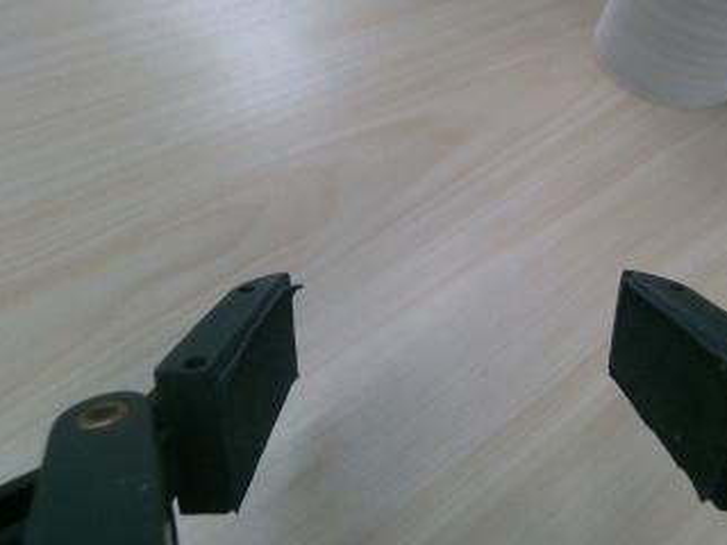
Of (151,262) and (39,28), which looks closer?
(151,262)

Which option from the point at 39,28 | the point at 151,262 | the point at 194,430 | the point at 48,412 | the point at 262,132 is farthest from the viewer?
the point at 39,28

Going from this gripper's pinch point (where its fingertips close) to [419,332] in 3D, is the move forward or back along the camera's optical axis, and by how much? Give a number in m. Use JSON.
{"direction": "forward", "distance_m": 0.043}

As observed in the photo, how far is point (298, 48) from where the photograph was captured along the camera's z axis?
0.222 m

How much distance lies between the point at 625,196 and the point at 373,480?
0.460ft

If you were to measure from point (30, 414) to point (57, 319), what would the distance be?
2.8cm

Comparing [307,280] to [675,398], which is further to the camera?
[307,280]

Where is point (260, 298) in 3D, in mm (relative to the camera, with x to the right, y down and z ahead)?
(-18, 5, 88)

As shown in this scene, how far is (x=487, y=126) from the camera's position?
200mm

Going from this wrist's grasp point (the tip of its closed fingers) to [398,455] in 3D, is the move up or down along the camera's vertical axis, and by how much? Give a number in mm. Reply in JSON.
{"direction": "down", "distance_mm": 44}

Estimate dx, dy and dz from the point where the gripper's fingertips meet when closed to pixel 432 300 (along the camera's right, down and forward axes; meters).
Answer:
(0.003, 0.003, 0.049)

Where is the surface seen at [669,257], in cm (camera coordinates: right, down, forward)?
(11.1, -0.5, 16.9)

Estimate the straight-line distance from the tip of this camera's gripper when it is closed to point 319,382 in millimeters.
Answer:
54

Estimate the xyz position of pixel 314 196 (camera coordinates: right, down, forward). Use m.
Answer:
(-0.017, -0.028, 0.181)

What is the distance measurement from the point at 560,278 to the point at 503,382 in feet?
0.147

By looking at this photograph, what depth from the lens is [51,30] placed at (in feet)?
0.727

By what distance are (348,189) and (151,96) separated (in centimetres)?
9.1

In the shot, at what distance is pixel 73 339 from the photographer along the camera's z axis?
0.151 m

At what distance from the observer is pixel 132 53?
0.708 feet

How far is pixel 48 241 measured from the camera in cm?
16.8

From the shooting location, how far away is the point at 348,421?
14.0cm

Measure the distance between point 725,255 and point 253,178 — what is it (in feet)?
0.579

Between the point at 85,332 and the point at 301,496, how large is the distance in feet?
0.265

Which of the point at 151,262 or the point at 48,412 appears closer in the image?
the point at 48,412

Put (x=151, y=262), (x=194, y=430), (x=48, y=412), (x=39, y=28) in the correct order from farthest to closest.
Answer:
(x=39, y=28), (x=151, y=262), (x=48, y=412), (x=194, y=430)

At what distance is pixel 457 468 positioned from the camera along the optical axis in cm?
13.4

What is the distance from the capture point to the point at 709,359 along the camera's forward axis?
2.73 inches
